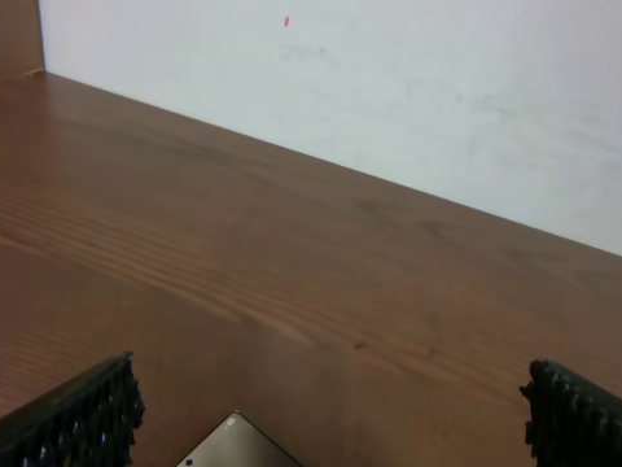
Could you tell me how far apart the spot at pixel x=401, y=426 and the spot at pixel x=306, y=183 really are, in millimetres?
about 337 mm
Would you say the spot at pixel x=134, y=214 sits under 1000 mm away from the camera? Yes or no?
yes
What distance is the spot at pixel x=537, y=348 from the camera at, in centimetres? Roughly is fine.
about 37 cm
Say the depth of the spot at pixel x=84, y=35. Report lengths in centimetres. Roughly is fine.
about 61 cm
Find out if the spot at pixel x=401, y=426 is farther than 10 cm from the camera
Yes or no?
yes
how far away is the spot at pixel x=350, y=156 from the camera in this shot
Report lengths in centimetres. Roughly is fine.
about 61 cm
